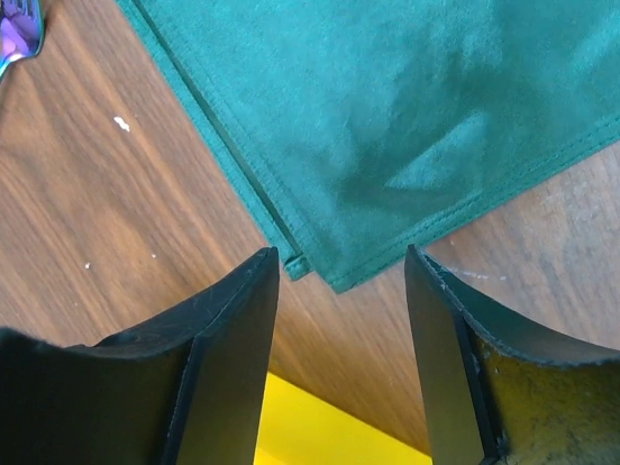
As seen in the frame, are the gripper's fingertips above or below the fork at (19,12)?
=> below
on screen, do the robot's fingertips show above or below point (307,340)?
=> above
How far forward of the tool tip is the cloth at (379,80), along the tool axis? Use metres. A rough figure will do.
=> 0.06 m
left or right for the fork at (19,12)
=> left
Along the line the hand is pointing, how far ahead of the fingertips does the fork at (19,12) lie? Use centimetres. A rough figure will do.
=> 11 cm
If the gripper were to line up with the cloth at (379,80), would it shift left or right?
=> right
